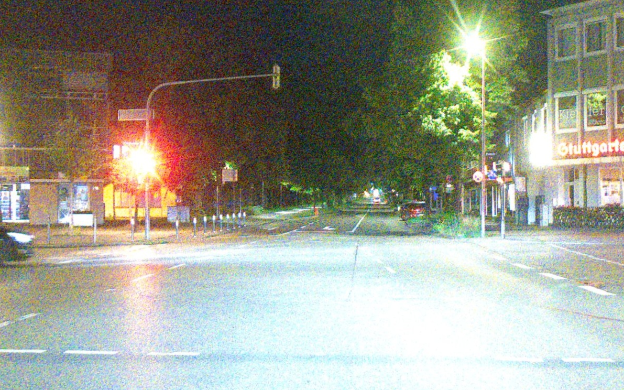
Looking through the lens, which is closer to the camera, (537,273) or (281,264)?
(537,273)

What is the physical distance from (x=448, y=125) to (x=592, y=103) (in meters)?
6.97

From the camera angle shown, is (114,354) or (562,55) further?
(562,55)

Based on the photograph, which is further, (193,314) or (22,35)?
(22,35)

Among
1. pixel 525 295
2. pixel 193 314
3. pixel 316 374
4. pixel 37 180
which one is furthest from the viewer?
pixel 37 180

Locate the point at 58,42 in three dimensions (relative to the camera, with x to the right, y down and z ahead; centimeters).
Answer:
(-1660, -955, 5660)

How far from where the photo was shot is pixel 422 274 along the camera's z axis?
1802 cm

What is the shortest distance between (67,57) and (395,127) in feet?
71.8

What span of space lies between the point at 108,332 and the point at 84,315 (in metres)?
1.61

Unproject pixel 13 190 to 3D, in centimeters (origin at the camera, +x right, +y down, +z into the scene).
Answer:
(-1909, -32, 5540)

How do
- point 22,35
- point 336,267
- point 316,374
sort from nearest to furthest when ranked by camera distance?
point 316,374 → point 336,267 → point 22,35

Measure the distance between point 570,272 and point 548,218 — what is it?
29752 millimetres

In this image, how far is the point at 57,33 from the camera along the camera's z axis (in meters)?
58.7

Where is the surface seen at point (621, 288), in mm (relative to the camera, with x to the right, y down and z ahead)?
(5572, 1610, 14949)

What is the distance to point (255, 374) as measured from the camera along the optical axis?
7518 millimetres

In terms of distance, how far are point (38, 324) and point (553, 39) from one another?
34.4 meters

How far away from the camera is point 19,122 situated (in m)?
44.5

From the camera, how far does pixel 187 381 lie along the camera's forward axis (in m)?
7.00

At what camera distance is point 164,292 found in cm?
1398

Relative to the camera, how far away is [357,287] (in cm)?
1499

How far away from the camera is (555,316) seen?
1133cm

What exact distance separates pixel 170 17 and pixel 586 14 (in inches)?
1269

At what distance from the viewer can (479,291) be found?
47.7 feet
